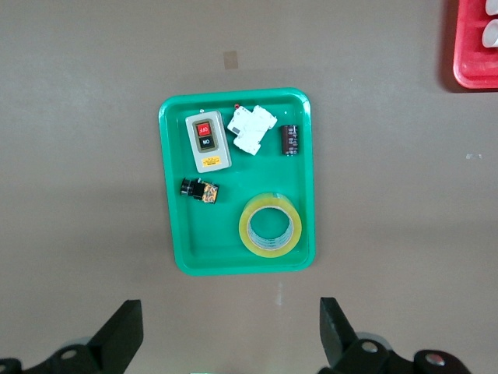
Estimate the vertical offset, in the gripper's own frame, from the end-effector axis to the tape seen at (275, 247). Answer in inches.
Down: 2.9 inches
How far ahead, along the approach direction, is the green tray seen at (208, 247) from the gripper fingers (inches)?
16.7 inches
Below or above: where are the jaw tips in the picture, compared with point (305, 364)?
Above
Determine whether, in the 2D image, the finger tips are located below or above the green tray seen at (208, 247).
Below
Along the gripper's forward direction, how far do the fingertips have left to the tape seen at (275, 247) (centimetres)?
37.9 centimetres
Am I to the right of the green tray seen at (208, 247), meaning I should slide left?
Yes
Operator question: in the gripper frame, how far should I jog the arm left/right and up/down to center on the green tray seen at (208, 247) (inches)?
Left: 3.0 inches; down: 3.4 inches
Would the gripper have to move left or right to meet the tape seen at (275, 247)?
Right
